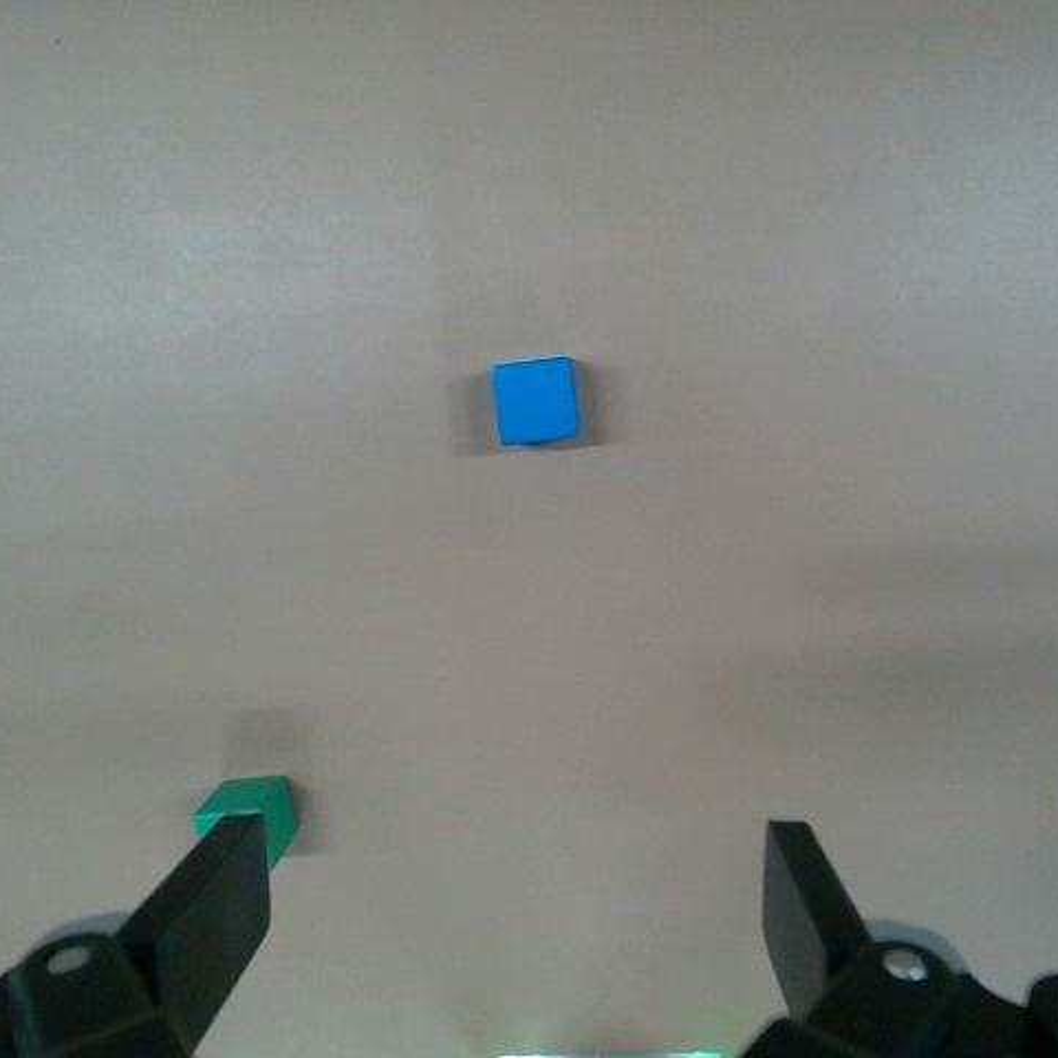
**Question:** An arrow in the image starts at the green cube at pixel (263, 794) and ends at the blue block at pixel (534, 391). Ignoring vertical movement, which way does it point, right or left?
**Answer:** right

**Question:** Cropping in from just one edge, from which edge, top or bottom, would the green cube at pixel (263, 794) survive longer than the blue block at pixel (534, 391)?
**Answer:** top

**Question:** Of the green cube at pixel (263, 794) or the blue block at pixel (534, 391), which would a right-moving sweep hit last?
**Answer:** the blue block

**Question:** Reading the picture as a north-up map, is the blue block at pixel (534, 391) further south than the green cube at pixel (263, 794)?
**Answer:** no

